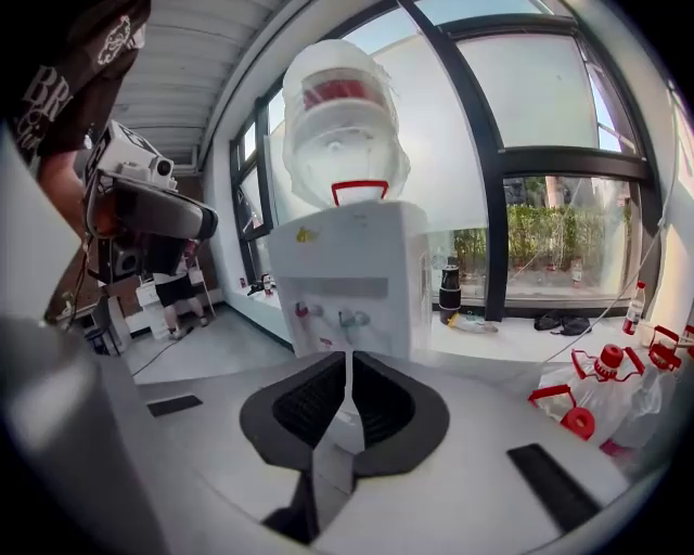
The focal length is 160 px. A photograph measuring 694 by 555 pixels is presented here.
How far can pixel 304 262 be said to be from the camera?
0.916ft

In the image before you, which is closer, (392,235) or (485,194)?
(392,235)

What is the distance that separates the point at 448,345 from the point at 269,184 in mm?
1829

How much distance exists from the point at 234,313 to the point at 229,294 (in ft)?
1.003

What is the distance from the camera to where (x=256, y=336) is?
1488 millimetres

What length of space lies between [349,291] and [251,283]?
7.776 feet

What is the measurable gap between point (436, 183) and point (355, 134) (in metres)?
0.586

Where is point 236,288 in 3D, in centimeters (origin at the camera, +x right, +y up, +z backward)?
(-155.7, -21.3, -202.2)

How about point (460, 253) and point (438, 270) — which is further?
point (438, 270)

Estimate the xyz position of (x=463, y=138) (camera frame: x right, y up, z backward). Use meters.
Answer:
(0.493, 0.583, -0.499)

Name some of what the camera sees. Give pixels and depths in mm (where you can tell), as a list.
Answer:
- bottle (344, 110)
- taps (348, 319): 251 mm
- water dispenser (349, 267)

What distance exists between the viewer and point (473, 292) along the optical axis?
2.251ft

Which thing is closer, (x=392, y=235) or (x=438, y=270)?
(x=392, y=235)

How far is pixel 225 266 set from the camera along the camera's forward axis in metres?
1.940

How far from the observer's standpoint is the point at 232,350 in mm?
1259

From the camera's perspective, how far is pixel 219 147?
163.2 cm

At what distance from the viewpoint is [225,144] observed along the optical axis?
66.17 inches

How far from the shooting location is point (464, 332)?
1.851 feet
